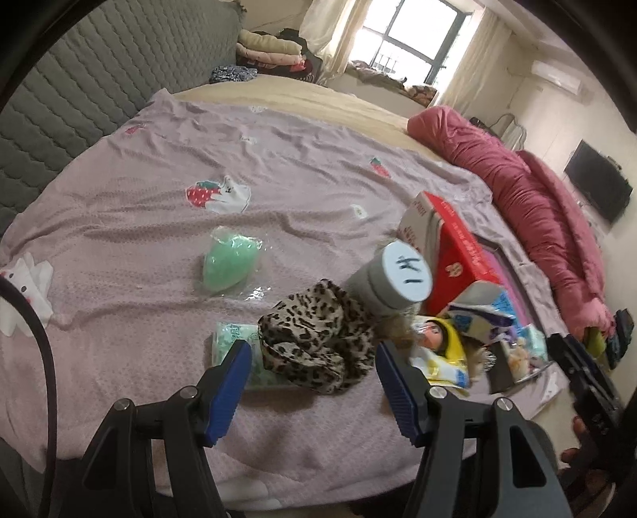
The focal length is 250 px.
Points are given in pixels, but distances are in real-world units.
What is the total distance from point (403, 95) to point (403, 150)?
2508mm

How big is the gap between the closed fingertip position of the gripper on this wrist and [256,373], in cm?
5.8

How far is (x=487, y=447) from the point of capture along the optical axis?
0.051 m

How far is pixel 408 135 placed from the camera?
102.5 cm

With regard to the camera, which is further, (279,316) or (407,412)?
(279,316)

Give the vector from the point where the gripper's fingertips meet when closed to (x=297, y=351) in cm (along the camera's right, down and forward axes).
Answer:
(-1.0, 1.0, 1.5)

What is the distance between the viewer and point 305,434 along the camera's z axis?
0.516ft

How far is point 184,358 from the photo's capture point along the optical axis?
0.534ft

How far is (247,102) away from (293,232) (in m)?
0.646

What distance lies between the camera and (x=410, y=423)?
0.067m

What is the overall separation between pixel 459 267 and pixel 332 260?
148 mm

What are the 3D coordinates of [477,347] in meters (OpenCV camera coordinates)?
(0.182, 0.077, 0.224)

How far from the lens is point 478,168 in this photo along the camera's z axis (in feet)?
2.718

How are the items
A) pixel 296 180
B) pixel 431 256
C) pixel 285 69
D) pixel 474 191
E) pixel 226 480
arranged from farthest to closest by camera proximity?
pixel 285 69 > pixel 474 191 > pixel 296 180 > pixel 431 256 > pixel 226 480

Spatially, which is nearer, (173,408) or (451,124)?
(173,408)

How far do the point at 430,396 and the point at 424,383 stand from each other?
0.033ft

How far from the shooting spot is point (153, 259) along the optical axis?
200 mm

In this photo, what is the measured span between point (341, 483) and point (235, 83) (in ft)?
4.460

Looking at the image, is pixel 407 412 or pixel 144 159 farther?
pixel 144 159

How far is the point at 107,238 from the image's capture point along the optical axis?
0.622 feet

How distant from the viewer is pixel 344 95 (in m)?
1.316

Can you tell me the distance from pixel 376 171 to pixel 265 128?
27.4 centimetres

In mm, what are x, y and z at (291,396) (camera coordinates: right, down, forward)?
(-18, 91, 174)

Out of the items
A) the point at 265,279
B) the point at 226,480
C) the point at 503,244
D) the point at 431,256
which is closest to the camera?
the point at 226,480

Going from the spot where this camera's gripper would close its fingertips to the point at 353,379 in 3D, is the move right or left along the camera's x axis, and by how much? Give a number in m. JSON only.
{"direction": "right", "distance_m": 0.030}

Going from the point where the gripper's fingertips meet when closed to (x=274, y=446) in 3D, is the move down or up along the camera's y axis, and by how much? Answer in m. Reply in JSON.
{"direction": "down", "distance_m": 0.087}

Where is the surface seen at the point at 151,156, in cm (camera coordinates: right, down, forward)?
(-27.1, -20.2, 30.1)
